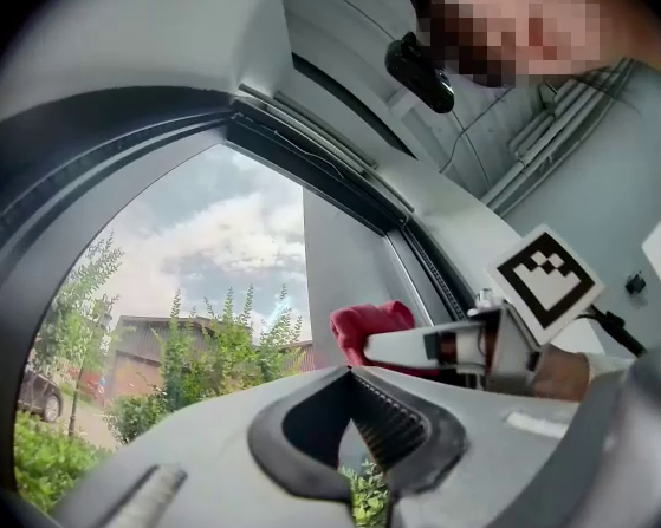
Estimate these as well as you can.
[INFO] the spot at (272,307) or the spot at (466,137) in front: the spot at (466,137)
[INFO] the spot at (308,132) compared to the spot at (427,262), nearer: the spot at (308,132)
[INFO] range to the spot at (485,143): 4 feet
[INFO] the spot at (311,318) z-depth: 4 feet
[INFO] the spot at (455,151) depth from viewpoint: 4 feet
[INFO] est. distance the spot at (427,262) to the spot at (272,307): 7 feet
